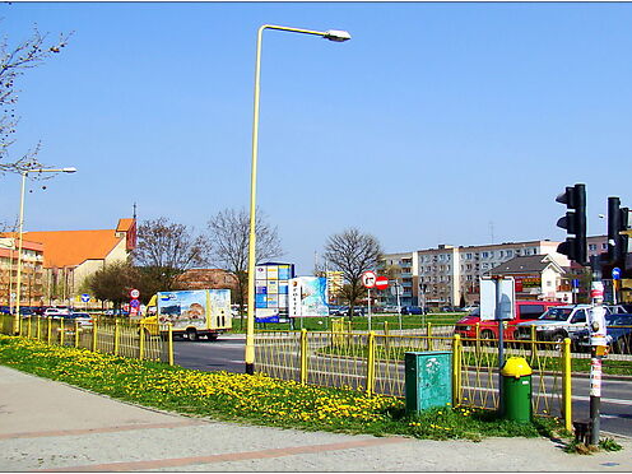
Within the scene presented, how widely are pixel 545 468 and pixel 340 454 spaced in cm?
229

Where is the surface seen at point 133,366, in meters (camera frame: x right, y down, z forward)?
(-4.75, 3.36, 20.68)

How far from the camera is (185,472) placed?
8.24 meters

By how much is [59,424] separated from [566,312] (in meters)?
22.5

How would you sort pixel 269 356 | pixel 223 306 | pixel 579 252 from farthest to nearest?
pixel 223 306 > pixel 269 356 > pixel 579 252

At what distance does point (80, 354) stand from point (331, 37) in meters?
13.8

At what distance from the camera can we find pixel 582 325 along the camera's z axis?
1124 inches

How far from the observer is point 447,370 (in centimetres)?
1144

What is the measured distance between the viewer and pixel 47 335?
3389cm

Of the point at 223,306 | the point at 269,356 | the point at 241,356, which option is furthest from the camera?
the point at 223,306

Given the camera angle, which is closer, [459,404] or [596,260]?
[596,260]

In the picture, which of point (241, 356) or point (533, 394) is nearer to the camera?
point (533, 394)

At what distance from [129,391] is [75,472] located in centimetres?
710

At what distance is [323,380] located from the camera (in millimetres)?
15560

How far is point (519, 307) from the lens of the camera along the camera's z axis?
3267cm

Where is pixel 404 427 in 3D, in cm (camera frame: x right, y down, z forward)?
(119, 256, 1053)

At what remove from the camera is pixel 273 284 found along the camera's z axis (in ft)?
146

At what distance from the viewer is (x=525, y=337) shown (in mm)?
28005

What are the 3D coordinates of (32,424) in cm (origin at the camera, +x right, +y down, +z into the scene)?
(-417, 276, 1175)

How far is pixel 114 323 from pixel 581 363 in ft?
47.7

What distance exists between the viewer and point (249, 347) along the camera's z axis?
16.8 m

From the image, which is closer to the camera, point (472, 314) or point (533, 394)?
point (533, 394)

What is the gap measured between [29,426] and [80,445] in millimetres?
2118
